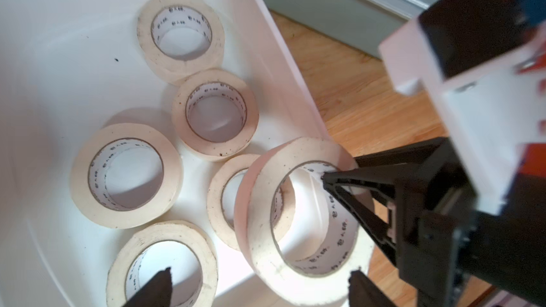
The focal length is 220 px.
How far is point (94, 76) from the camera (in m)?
0.295
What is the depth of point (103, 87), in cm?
29.5
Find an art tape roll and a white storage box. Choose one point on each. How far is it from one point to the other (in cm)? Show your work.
Art tape roll: pixel (123, 136), depth ~ 25.7 cm
White storage box: pixel (39, 32), depth ~ 27.7 cm
Gap across the image ~ 17.6 cm
Depth gap = 27.7 - 25.7 = 2.0 cm
Straight-line distance = sqrt(gap across the image**2 + depth gap**2) = sqrt(17.6**2 + 2.0**2) = 17.7 cm
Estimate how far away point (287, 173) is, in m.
0.166
